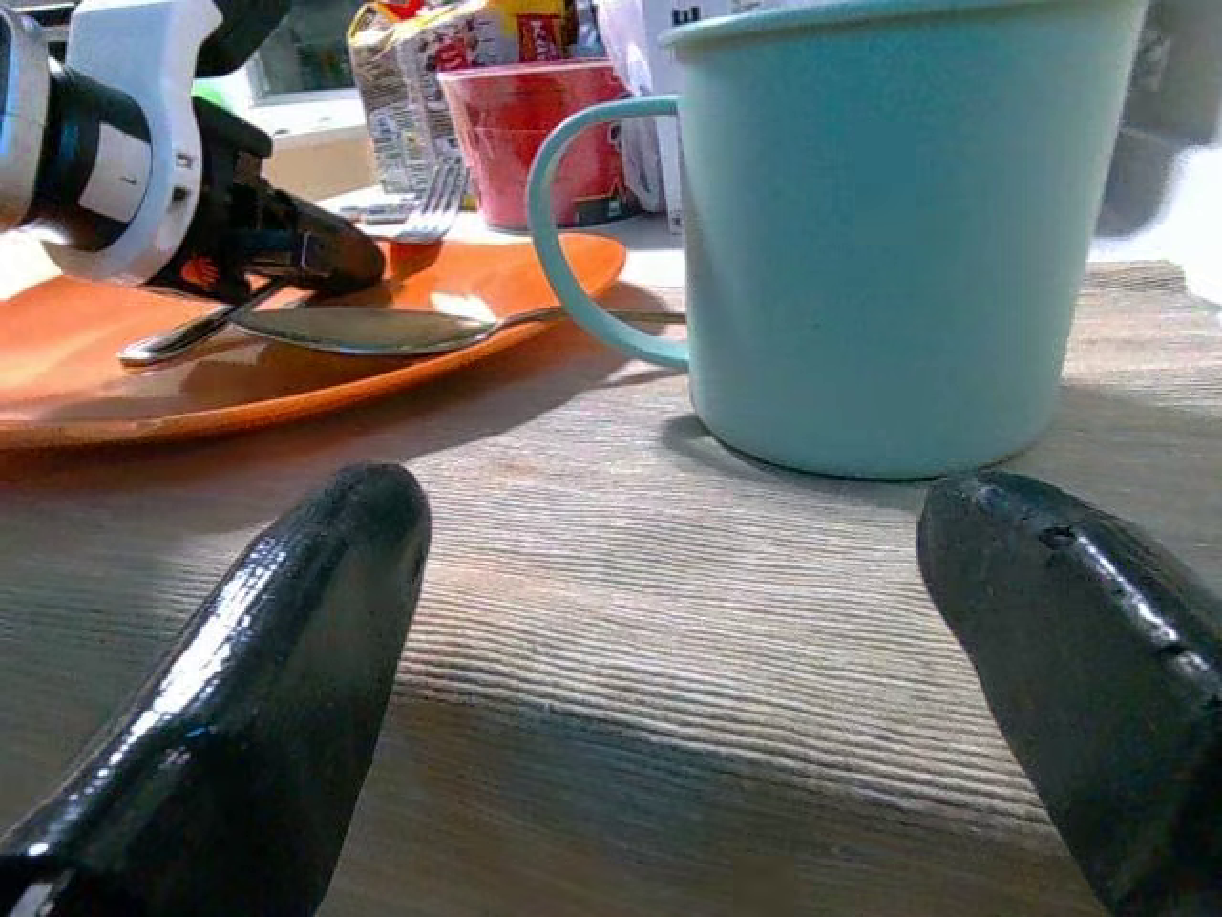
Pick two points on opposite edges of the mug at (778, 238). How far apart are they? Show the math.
Real size ~ 10.7 cm
Edge pixels: (533, 238), (1091, 238)
Size in pixels = 1091 - 533 = 558 px
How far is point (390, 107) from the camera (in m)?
0.535
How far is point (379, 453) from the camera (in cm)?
17.4
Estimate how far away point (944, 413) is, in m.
0.135
